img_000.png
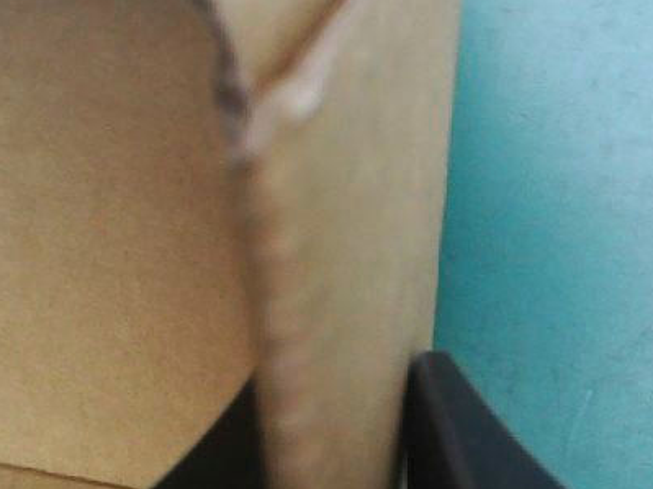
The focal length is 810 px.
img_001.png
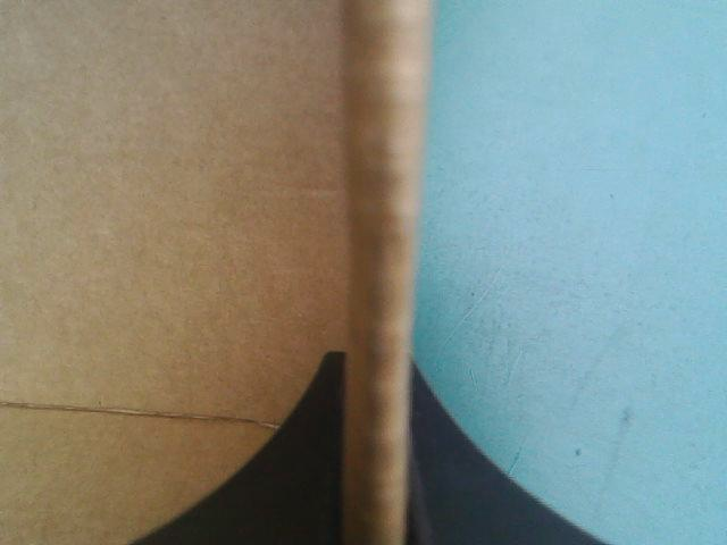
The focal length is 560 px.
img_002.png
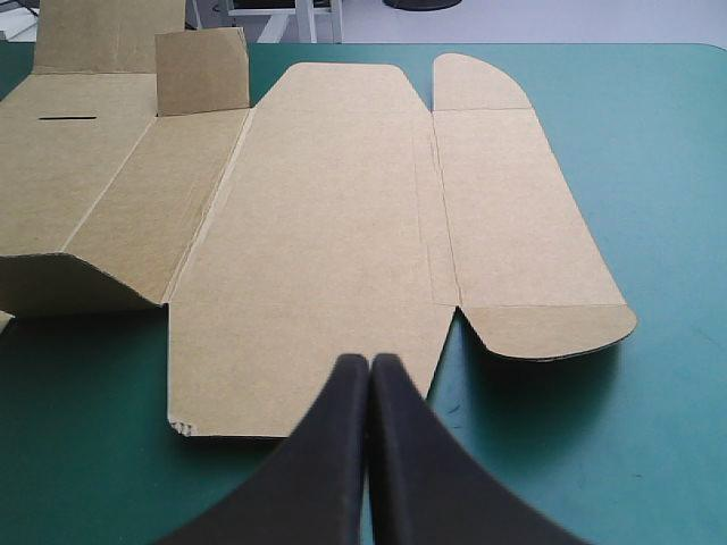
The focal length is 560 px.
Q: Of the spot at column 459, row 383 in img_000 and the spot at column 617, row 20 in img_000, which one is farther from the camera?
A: the spot at column 617, row 20 in img_000
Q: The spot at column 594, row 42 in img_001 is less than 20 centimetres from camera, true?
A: no
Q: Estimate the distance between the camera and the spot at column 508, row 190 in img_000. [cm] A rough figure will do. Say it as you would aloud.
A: twenty centimetres
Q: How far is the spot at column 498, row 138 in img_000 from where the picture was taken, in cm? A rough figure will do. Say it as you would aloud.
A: twenty centimetres
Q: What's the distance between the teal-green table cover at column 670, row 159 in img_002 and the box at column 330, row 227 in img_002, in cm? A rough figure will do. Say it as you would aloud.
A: twenty-nine centimetres
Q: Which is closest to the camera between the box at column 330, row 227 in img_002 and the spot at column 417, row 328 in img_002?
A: the spot at column 417, row 328 in img_002
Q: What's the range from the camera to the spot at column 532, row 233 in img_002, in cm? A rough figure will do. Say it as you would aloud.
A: forty-one centimetres
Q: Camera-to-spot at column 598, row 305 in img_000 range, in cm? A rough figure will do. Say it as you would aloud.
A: twenty centimetres
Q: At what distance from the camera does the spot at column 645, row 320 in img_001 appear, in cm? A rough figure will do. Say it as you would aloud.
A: thirty-seven centimetres
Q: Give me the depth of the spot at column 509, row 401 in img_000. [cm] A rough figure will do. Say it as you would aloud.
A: twenty-one centimetres
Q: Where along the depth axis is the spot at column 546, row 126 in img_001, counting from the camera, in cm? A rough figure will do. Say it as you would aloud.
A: forty-one centimetres
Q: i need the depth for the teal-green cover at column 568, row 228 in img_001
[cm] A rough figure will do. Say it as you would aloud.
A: thirty-nine centimetres
